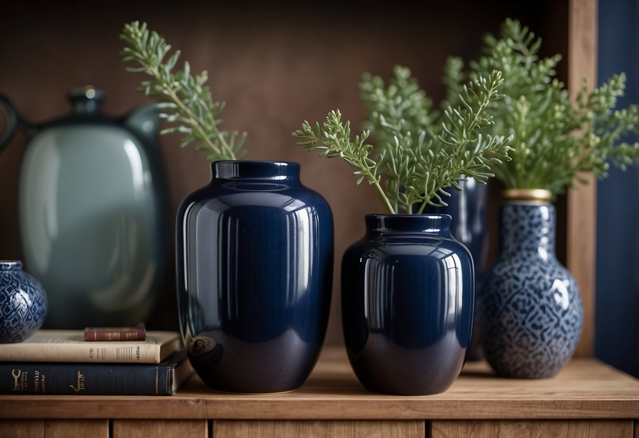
- the vase rim at (409, 222) span: 91 mm
- the small patterned blue ceramic pot at (528, 297) grasp width: 115 mm
- Euclidean the green plant stem at (195, 121)–the vase neck at (255, 170): 138 mm
- max dimension of the small patterned blue ceramic pot at (528, 297): 202 mm
